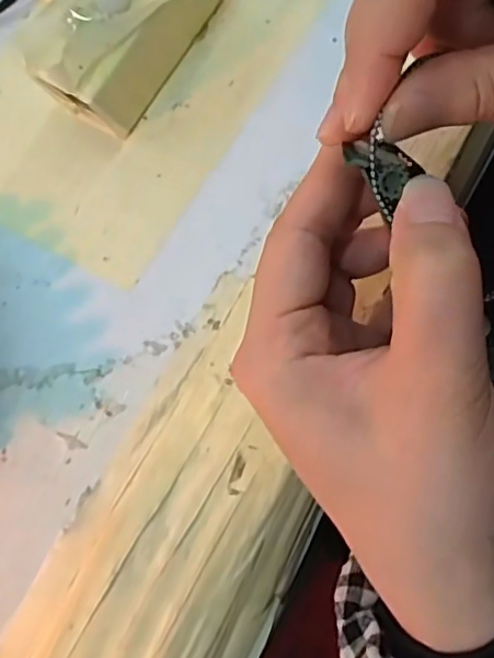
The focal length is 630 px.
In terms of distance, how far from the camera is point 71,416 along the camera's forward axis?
0.26 meters

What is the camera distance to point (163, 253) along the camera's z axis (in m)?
0.26

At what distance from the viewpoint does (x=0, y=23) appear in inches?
11.39

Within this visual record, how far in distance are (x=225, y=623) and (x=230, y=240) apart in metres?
0.14

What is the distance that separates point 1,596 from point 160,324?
0.355 feet

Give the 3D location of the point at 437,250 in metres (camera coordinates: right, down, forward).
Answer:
(0.042, -0.018, 0.131)

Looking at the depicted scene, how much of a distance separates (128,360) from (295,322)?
0.337 ft

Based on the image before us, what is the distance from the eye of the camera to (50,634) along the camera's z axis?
25.0 cm

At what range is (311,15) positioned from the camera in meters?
0.25

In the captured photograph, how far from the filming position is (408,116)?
0.14m

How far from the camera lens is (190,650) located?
0.24 metres

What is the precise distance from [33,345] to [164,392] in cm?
5.5

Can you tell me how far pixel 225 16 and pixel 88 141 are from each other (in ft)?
0.26

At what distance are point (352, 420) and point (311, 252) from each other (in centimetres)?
4.9

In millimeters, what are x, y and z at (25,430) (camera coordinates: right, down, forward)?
(-77, 35, 267)

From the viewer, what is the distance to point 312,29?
252 millimetres

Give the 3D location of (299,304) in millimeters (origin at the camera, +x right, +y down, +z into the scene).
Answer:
(16, -8, 174)

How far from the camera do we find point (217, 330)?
0.822 ft
